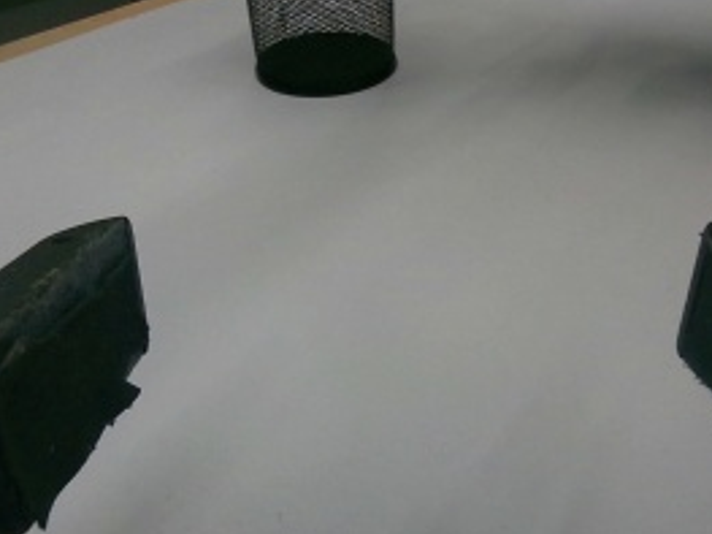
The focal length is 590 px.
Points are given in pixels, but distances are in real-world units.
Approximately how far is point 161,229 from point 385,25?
0.174 m

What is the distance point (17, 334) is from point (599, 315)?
169 millimetres

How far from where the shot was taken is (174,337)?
192mm

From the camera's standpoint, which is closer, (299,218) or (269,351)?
(269,351)

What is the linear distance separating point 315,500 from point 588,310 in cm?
10.7

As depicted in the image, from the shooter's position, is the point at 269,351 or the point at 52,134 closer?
the point at 269,351

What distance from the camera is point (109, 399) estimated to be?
0.085 m

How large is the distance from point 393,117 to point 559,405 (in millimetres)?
184

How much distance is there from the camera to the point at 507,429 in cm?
15.8

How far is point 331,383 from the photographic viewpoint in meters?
0.175

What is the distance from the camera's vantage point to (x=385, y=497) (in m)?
0.146

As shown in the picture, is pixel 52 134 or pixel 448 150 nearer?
pixel 448 150

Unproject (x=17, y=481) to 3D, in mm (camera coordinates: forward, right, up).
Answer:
(67, -38, -24)

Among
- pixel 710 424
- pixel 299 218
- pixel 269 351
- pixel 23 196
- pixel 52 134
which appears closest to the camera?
pixel 710 424

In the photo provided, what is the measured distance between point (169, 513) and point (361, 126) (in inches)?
8.13

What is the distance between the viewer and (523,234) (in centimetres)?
22.3

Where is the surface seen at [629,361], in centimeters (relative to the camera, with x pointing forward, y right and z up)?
(17.4, 8.2, -2.8)

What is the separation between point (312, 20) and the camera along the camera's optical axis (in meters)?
0.301

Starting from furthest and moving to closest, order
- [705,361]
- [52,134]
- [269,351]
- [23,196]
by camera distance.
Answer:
[52,134] > [23,196] > [269,351] > [705,361]

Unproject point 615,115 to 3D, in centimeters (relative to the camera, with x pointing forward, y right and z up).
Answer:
(29.3, 13.1, 7.7)

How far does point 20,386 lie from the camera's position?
2.66 inches

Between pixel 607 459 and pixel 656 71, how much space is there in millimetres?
266

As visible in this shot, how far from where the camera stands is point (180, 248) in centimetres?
22.9
